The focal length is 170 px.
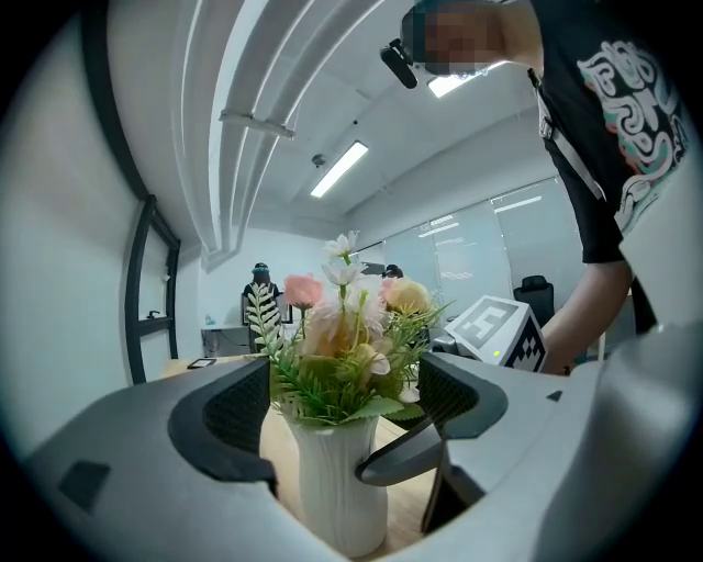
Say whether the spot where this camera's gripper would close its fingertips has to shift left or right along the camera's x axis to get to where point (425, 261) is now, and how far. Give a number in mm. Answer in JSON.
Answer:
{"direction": "right", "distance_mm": 1422}

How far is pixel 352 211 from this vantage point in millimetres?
4491

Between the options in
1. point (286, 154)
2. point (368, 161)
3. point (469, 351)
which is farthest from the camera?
point (368, 161)

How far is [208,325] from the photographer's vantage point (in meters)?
2.000

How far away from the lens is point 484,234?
2.101 meters

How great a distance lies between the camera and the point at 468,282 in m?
2.322

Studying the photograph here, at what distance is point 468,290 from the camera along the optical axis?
7.616 ft

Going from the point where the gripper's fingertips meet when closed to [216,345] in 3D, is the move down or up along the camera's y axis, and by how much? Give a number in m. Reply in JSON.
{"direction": "down", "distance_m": 0.963}

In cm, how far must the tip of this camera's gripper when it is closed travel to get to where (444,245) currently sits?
308.6

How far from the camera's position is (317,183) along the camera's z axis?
240.9cm

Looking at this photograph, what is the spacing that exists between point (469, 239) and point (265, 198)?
4012 mm

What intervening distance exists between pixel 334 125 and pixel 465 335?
2.809m

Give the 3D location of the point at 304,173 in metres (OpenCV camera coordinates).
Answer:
(-0.821, -1.913, 2.736)

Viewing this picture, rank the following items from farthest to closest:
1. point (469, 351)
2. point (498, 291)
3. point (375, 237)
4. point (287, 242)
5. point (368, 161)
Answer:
point (375, 237)
point (287, 242)
point (368, 161)
point (498, 291)
point (469, 351)

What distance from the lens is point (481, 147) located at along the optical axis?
1.860 meters

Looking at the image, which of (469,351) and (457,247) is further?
(457,247)

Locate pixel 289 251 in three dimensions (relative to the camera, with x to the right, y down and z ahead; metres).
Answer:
(-1.248, -0.518, 3.332)

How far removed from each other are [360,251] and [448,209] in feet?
8.191

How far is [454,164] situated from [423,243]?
5.158 ft

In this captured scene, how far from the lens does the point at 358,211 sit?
4278 mm

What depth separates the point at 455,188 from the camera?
7.768 ft

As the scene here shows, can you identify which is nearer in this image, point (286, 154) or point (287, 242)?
point (286, 154)

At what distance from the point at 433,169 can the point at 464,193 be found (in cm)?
80.8

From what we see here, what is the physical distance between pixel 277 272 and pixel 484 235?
3.691 meters

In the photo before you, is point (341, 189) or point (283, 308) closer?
point (283, 308)

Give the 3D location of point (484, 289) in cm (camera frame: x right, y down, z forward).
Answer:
(208.7, 19.5, 212.1)

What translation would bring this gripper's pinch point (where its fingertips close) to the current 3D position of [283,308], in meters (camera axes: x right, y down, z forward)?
(-0.941, 0.413, 2.148)
